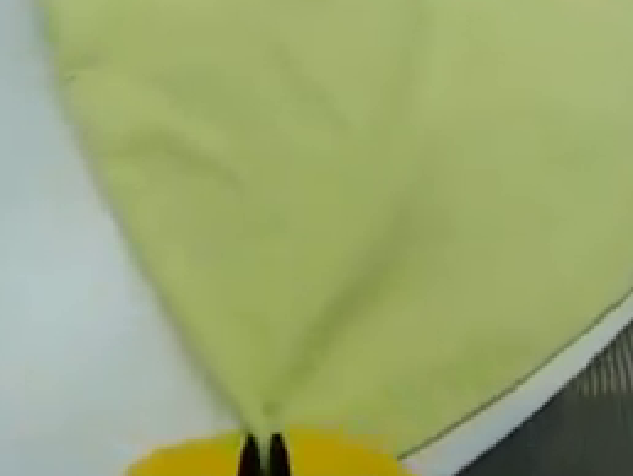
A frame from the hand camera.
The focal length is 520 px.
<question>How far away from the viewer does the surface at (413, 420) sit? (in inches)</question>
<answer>4.7 inches</answer>
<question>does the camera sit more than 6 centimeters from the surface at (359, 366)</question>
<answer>yes</answer>
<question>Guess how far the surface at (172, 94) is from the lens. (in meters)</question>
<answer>0.134 meters</answer>
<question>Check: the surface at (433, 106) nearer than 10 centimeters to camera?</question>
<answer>no</answer>
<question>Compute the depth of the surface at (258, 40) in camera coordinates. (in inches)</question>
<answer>5.6 inches</answer>
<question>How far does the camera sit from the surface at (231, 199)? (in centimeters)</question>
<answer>12.7 centimeters</answer>
